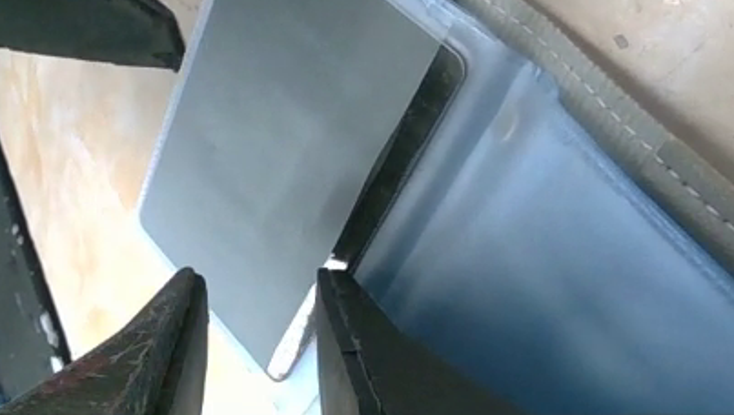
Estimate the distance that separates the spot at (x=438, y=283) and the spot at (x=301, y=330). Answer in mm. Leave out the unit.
39

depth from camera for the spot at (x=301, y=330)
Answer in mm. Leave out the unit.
162

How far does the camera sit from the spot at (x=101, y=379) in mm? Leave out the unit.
89

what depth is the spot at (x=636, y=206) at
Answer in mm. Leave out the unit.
109

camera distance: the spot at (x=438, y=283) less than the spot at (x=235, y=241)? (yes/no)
Yes.

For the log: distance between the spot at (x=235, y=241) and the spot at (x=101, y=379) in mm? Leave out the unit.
82

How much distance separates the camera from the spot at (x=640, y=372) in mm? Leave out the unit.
110

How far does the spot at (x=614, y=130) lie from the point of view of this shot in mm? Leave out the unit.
112

